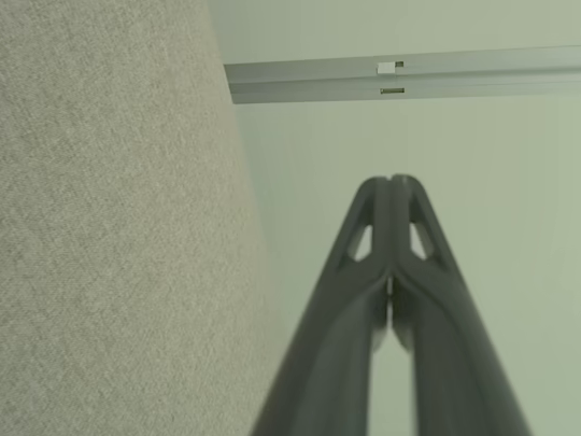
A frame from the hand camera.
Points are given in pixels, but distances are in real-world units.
Now find how far the spot at pixel [100, 155] is from the spot at pixel [62, 46]. Use a full sentence. -> The segment joining the spot at pixel [62, 46] and the spot at pixel [100, 155] has a length of 5.0 centimeters.
Which has more distance from the camera: the spot at pixel [56, 234] or the spot at pixel [256, 360]? Use a full sentence. -> Comparing the spot at pixel [256, 360] with the spot at pixel [56, 234], the object at greater depth is the spot at pixel [256, 360].
Could you figure out which of the spot at pixel [100, 155] and the spot at pixel [431, 14] is farther away? Use a full sentence. -> Between the spot at pixel [100, 155] and the spot at pixel [431, 14], the greater distance from the camera belongs to the spot at pixel [431, 14].
Is the spot at pixel [227, 166] more remote from the camera than the spot at pixel [62, 46]? -> yes
How far does the camera sit from the spot at pixel [108, 140]? Use a full sentence. -> The z-distance from the camera to the spot at pixel [108, 140] is 25.4 centimeters.
